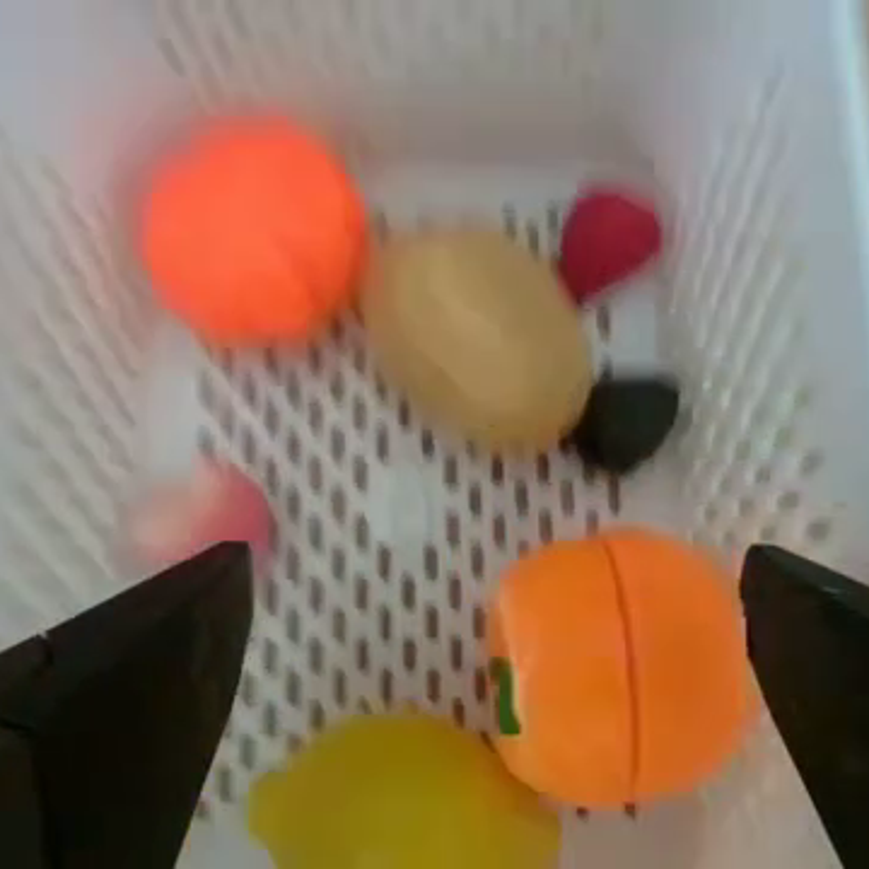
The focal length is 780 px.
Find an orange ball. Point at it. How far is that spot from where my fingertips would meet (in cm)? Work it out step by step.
Where the fingertips would meet: pixel (502, 579), depth ≈ 11.0 cm
Orange ball: pixel (257, 230), depth ≈ 15.8 cm
Ahead = object depth - fingertip depth = 15.8 - 11.0 = 4.8 cm
Right of the fingertips ≈ -4.5 cm
Down from the fingertips ≈ -6.2 cm
Total distance = sqrt(ahead^2 + right^2 + down^2) = sqrt(4.8^2 + (-4.5)^2 + (-6.2)^2) = 9.0 cm
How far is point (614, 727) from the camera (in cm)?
12.7
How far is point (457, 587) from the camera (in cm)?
18.1
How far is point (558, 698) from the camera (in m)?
0.129
